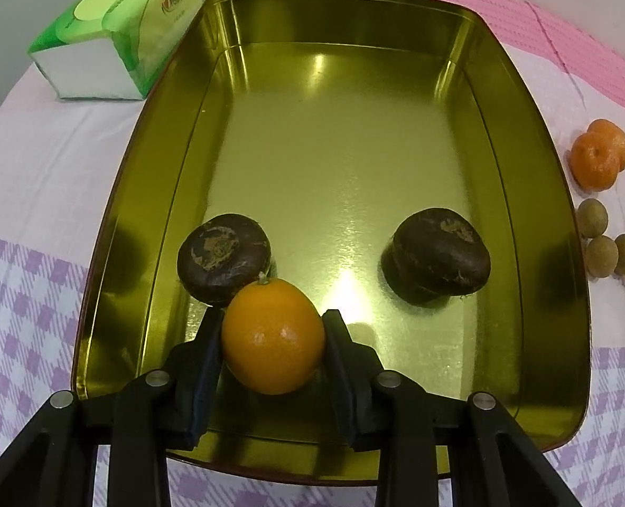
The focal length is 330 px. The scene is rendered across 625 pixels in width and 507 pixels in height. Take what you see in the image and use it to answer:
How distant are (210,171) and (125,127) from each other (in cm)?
7.5

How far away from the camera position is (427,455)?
0.182ft

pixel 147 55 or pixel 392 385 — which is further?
pixel 147 55

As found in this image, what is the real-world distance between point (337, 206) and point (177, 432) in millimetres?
122

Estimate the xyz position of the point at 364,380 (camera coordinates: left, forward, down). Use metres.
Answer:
(-0.014, 0.082, 0.034)

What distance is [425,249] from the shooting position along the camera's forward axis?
12.1 cm

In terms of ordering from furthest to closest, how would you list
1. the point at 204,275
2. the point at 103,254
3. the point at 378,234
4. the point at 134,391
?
1. the point at 378,234
2. the point at 204,275
3. the point at 103,254
4. the point at 134,391

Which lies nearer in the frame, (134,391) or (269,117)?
(134,391)

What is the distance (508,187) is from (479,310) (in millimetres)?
71

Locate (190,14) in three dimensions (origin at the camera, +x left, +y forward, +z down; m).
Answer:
(0.091, 0.194, -0.190)

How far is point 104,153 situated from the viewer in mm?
166

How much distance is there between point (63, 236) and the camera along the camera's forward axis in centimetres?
14.5

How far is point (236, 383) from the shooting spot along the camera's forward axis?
12.8cm

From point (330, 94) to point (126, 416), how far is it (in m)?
0.191

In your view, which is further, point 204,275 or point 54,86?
point 54,86

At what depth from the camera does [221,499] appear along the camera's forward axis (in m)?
0.110

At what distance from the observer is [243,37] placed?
0.192m

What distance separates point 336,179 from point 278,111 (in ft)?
0.186

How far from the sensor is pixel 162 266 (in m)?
0.140

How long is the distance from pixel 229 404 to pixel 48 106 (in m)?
0.275

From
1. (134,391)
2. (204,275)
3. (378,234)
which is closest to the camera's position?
(134,391)

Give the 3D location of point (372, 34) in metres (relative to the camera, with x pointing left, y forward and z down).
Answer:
(-0.047, 0.188, -0.151)

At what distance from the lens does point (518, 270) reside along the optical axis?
0.146 meters
